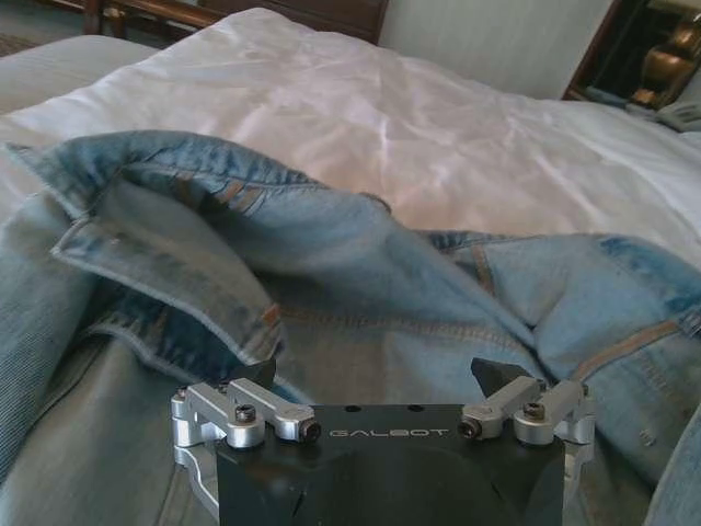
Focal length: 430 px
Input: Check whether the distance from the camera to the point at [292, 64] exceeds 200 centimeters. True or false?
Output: false
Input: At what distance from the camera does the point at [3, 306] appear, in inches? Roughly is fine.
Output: 8 inches
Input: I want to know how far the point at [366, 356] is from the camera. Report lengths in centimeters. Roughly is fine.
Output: 34 centimeters
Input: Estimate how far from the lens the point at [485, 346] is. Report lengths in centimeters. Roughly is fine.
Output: 35 centimeters
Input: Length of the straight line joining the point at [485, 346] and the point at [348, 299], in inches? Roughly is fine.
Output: 5 inches
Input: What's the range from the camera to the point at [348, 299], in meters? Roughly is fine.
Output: 0.36 meters
